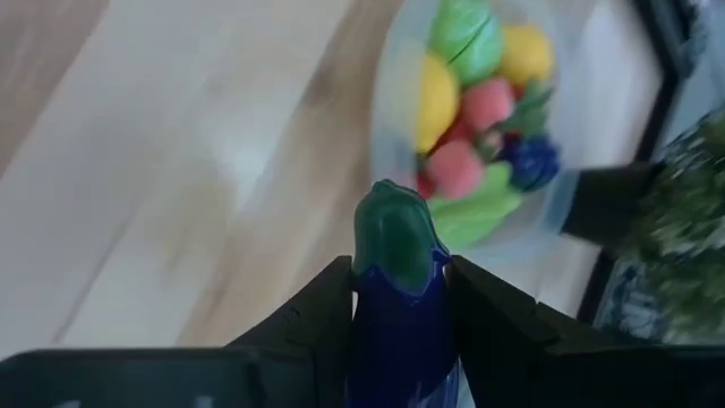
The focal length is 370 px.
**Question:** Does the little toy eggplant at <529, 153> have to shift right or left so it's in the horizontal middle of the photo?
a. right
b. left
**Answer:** b. left

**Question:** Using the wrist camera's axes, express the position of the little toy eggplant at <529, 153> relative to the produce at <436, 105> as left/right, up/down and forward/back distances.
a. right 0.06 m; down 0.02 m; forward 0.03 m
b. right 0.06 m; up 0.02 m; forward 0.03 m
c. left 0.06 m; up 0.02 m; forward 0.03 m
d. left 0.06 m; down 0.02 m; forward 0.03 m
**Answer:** a. right 0.06 m; down 0.02 m; forward 0.03 m

